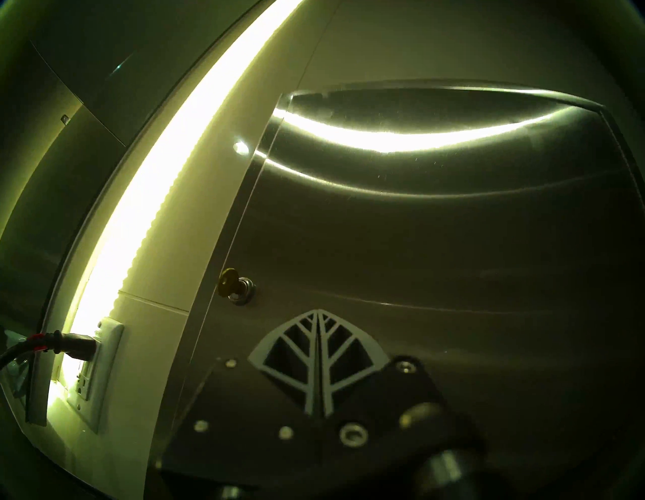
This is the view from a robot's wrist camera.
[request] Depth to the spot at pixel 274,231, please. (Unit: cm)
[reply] 21.8 cm
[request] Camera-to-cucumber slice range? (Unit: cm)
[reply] not found
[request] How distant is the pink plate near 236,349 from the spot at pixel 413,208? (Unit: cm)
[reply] no pink plate visible
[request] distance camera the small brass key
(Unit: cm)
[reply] 17.5 cm
